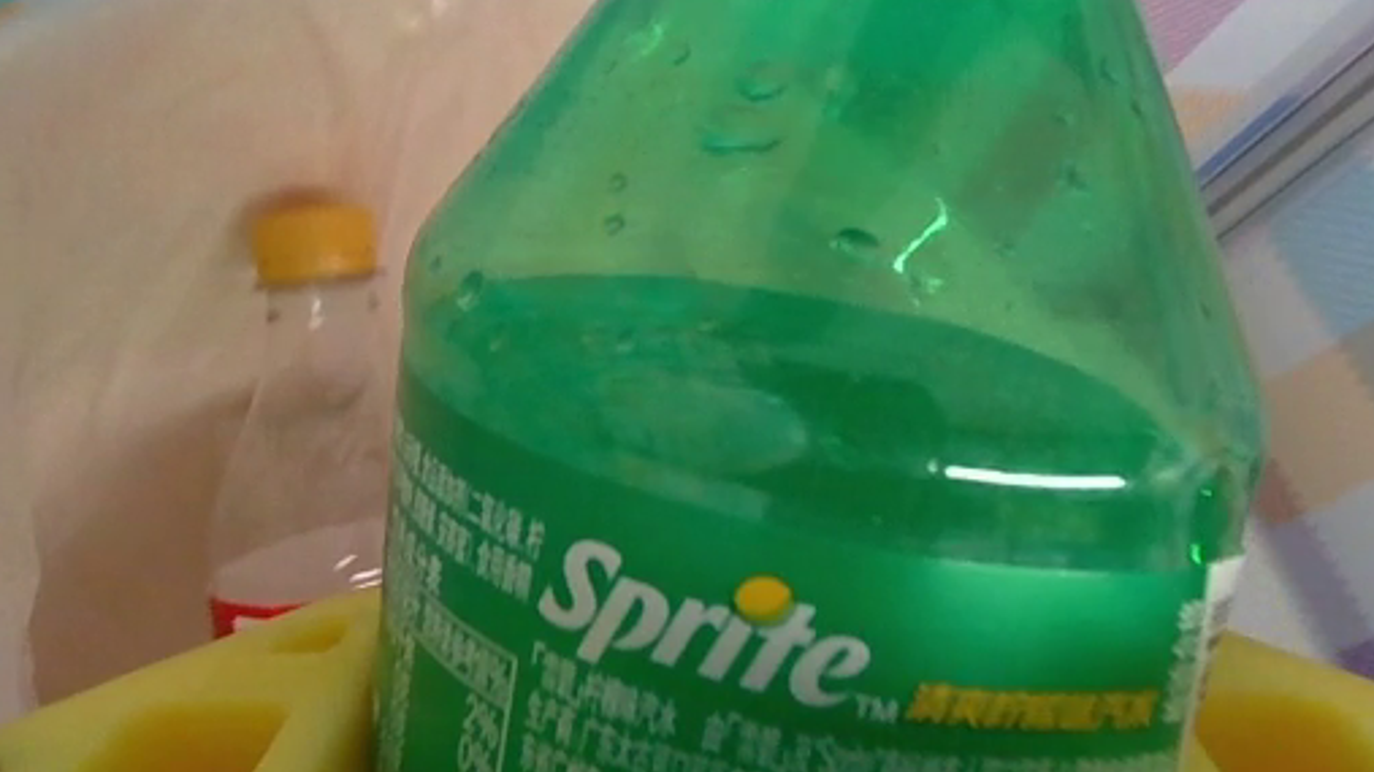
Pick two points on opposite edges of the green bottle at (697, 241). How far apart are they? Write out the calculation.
Actual span ~ 4.7 cm
Edges: (415, 241), (1212, 241)
Span in the image = 1212 - 415 = 797 px
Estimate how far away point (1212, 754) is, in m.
0.07
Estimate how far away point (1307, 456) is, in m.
0.73
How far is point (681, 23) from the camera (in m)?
0.06
